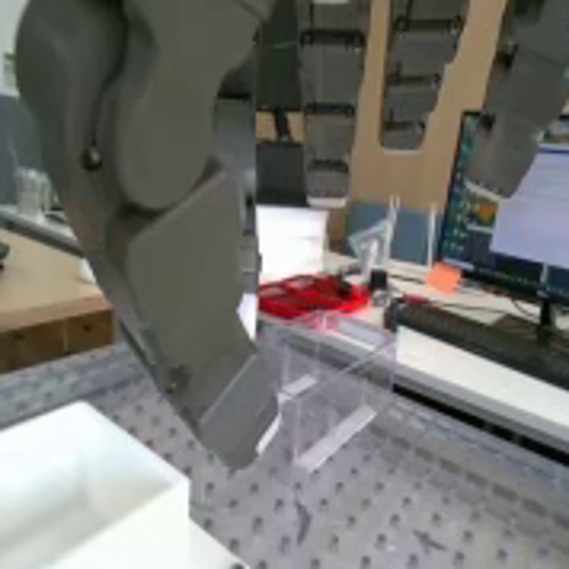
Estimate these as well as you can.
the white container at [68, 497] distance to camera = 283 mm
the point at [551, 135] camera depth = 980 mm
sensor-to-point at [343, 458] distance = 387 mm
farthest of the point at [27, 298] and the point at [273, 190] = the point at [273, 190]
